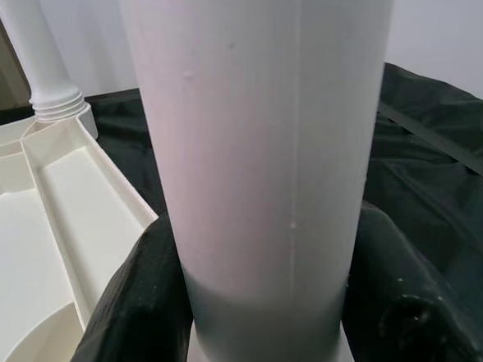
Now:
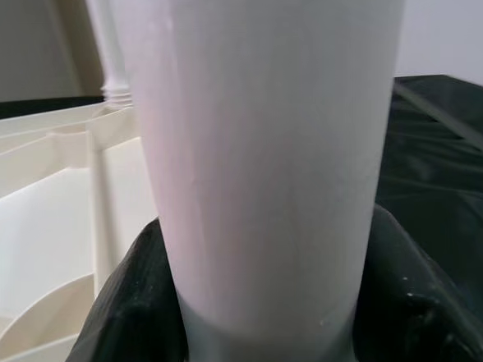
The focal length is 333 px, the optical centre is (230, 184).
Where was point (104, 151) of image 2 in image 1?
[43, 169]
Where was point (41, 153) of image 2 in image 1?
out of view
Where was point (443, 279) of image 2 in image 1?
on the gripper
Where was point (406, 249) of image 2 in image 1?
on the gripper
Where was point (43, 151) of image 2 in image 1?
out of view
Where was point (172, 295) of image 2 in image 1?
on the gripper
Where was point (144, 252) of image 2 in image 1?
on the gripper
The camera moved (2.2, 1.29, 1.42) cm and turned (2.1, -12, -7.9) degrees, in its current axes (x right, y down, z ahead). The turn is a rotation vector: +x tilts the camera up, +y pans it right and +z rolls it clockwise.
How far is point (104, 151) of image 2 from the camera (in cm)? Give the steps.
In image 1: (43, 169)
Lens distortion: small
Corrected for the turn = (43, 169) rotated by (-2.1, 12, 7.9) degrees = (129, 163)
Disparity in x = 129 − 104 = 25 px
Pixels from centre = 129 − 230 = -101 px
Depth = (focal length × move right − pixels from centre × move ahead) / disparity = (333 × 2.2 − (-101) × 1.42) / 25 = (732.6 − (-143.42)) / 25 = 876.02 / 25 = 35.0 cm
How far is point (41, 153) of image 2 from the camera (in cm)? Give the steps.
In image 1: out of view, so can't triangulate
Depth by eye ≈ 32.5 cm
